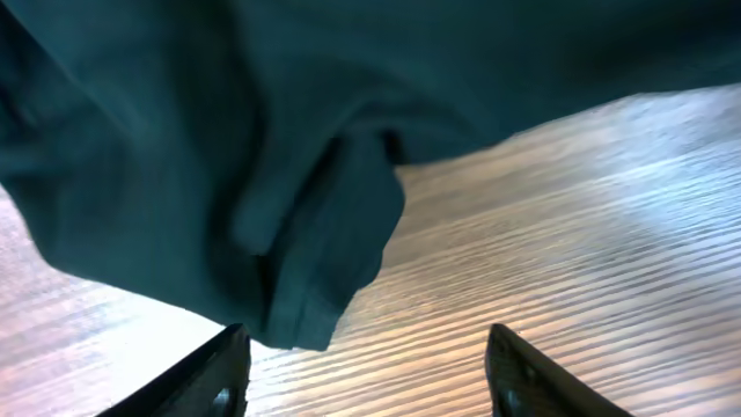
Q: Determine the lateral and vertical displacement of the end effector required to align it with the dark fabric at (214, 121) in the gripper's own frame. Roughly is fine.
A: 5 centimetres to the left, then 4 centimetres up.
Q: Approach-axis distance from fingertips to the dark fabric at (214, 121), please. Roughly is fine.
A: 6 centimetres.
